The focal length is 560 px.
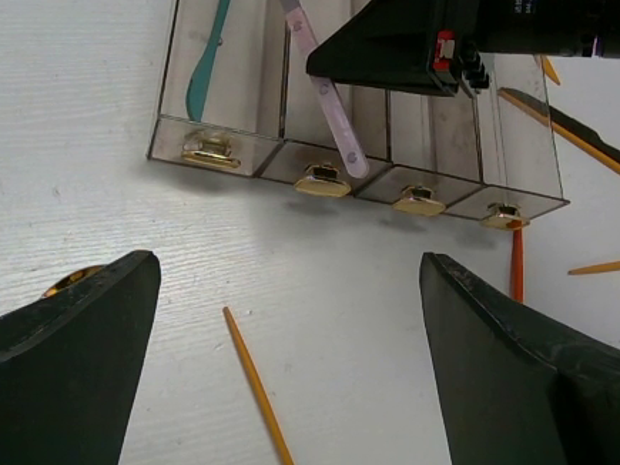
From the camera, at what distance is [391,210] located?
450 millimetres

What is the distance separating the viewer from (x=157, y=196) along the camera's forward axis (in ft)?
1.252

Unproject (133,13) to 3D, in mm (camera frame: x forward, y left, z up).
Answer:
(414, 134, 166)

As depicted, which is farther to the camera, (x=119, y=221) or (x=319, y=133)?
(x=319, y=133)

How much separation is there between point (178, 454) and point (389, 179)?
228 mm

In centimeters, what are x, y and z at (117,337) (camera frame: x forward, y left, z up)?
(12.2, 4.2, -2.3)

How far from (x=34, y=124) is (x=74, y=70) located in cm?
5.0

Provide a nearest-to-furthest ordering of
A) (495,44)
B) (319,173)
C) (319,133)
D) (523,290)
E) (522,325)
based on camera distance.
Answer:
(522,325) → (495,44) → (319,173) → (319,133) → (523,290)

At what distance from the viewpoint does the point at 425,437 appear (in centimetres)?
40.6

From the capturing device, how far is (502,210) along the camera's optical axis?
44.5cm

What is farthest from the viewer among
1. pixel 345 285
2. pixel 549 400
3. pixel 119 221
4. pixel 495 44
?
pixel 345 285

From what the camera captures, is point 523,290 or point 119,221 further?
point 523,290

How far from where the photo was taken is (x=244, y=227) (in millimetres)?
399

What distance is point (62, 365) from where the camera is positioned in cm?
9.5

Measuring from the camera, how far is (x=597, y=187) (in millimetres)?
550

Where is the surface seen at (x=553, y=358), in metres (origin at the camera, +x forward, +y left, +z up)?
(0.078, -0.034, -0.017)

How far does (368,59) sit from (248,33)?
0.167m

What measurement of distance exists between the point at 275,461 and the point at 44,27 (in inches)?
13.16

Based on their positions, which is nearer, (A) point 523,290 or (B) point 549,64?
(A) point 523,290

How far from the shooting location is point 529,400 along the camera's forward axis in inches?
3.05

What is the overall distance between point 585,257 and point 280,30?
34.2 cm

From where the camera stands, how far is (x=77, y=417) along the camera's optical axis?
102 mm

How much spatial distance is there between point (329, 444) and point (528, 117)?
320 millimetres
